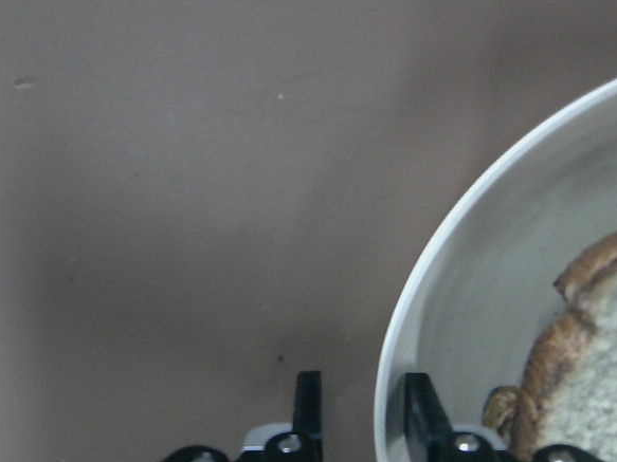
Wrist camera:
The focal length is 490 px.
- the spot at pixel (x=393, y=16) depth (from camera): 14.2 cm
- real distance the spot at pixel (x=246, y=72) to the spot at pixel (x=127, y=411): 12.0 cm
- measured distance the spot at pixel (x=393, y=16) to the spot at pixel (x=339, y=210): 6.0 cm
